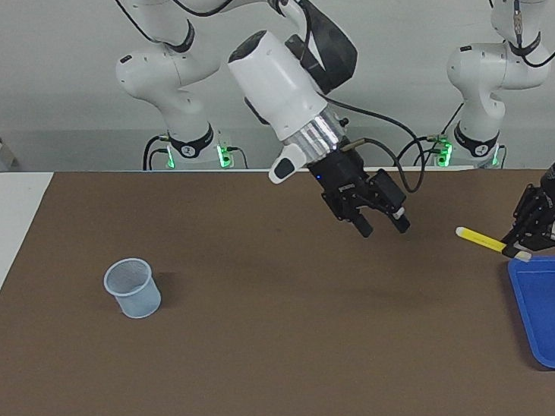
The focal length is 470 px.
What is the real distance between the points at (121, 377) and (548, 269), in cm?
93.4
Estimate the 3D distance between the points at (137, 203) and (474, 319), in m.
0.857
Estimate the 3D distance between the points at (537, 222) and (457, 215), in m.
0.477
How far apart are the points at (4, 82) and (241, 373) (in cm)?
154.1
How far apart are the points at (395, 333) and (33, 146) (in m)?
1.777
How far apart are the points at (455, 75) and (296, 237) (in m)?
0.567
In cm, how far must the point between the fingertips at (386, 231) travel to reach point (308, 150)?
19.0
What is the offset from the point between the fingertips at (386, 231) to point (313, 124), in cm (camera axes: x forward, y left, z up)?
-11.8, 11.1, 14.0
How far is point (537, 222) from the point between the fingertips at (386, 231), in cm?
22.7
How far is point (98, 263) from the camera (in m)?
1.053
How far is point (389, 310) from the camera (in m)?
0.998
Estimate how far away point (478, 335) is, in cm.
96.8
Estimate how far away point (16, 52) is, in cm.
159.5
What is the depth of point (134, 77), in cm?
106.2
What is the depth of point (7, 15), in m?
1.490
